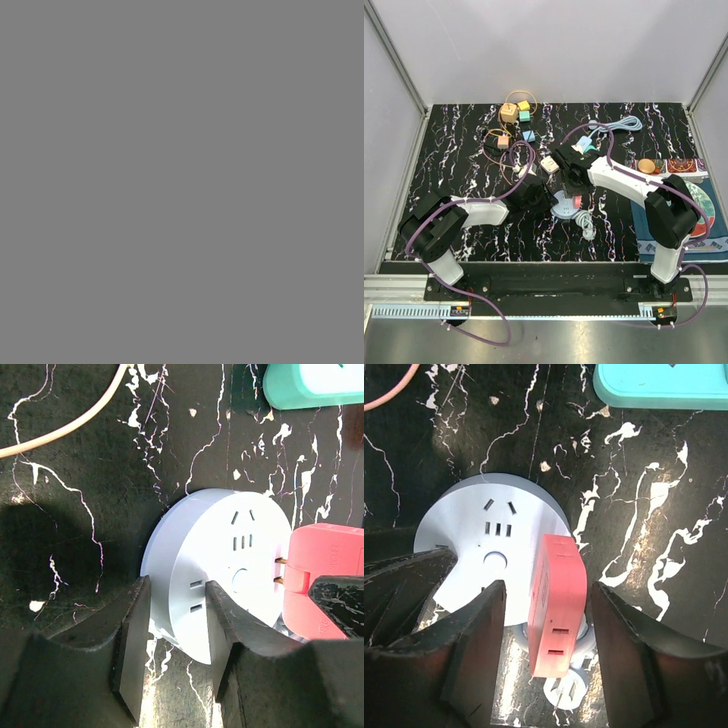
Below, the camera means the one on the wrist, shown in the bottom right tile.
Question: How far should I advance the hand so its fingertips are level with the teal strip @ (x=693, y=383)?
A: 6 in
B: 11 in
C: 1 in
D: 3 in
Answer: D: 3 in

Question: Measure the gap from the fingertips to the plug @ (x=556, y=599). Roughly is fine.
Answer: 1 in.

